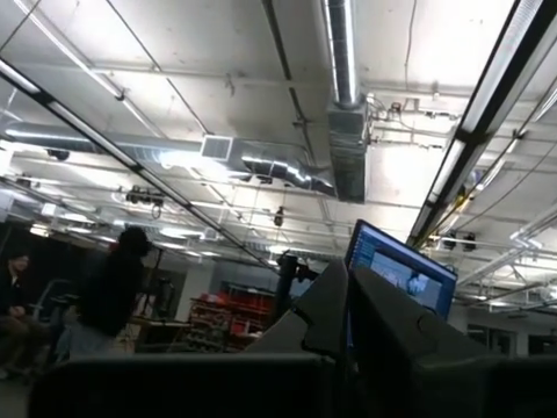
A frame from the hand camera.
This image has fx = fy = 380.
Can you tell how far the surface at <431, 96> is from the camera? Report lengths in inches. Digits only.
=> 103.6
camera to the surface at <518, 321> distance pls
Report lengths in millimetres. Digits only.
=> 4257
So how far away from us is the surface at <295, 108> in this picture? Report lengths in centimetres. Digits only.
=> 323.2
